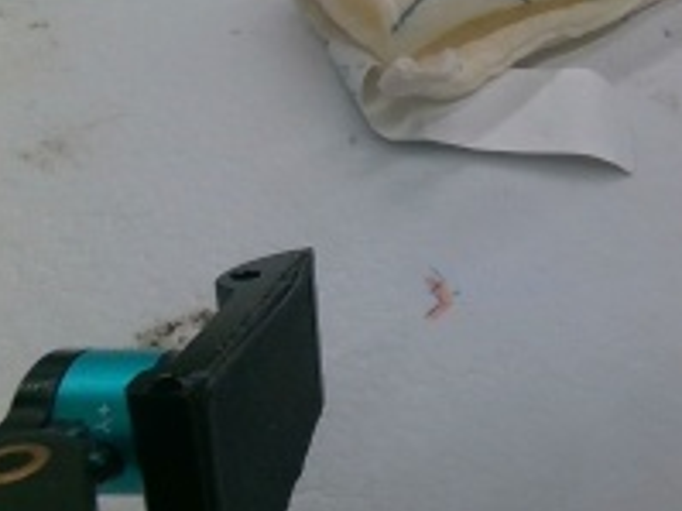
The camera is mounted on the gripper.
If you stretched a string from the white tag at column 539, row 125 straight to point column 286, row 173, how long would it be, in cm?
~6.7cm
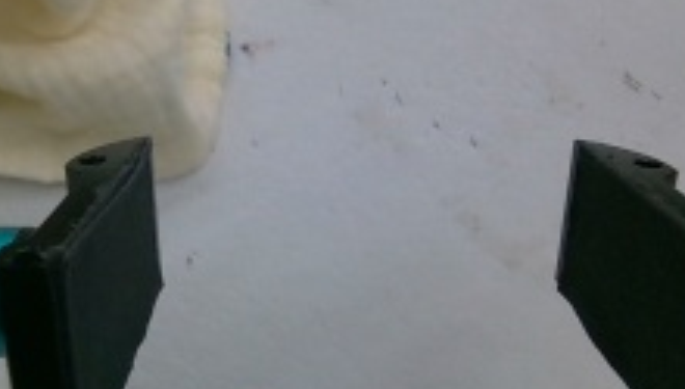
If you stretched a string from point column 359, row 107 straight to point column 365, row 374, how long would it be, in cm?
~9.5cm
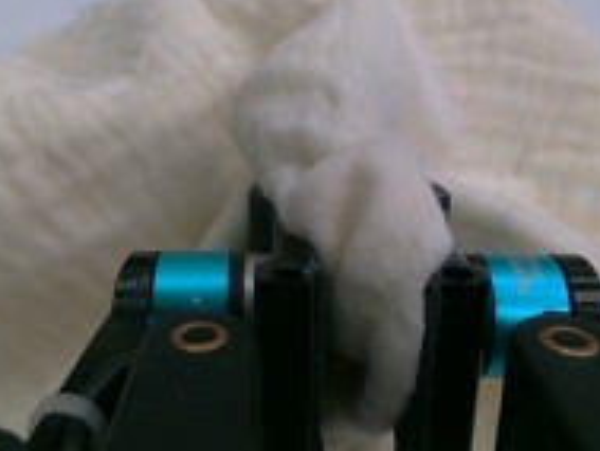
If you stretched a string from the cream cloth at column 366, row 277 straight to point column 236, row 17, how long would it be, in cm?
~8.4cm
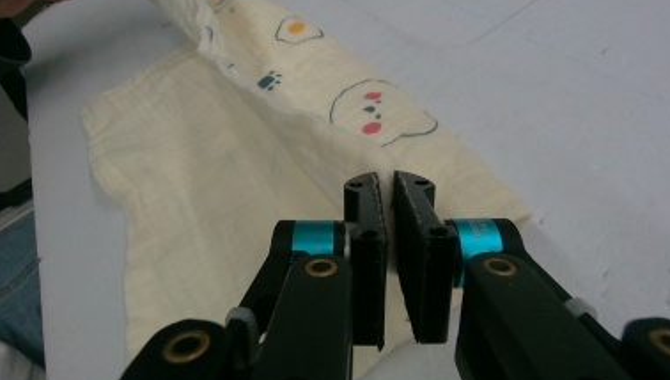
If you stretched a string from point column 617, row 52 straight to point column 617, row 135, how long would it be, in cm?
~5.1cm
